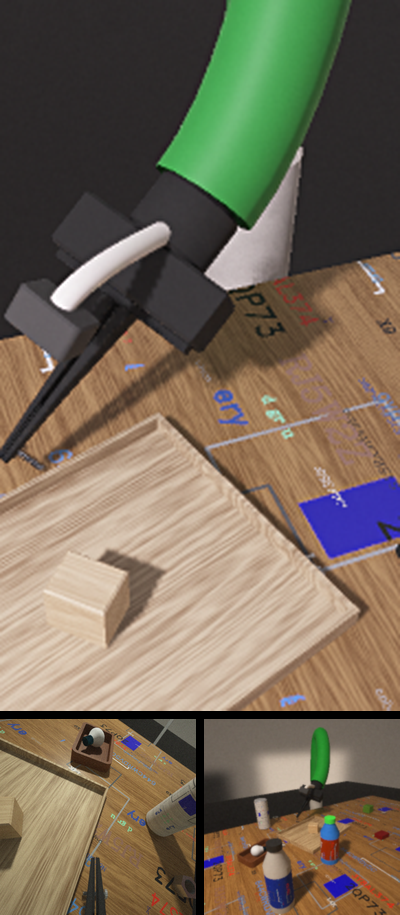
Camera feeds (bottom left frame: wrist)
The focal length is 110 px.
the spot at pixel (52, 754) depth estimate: 20.7 cm.
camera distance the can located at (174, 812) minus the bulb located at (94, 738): -7.9 cm.
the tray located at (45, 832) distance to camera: 13.7 cm.
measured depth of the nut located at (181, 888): 14.8 cm.
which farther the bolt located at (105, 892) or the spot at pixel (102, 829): The spot at pixel (102, 829).
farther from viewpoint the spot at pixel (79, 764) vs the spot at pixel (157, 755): The spot at pixel (157, 755).
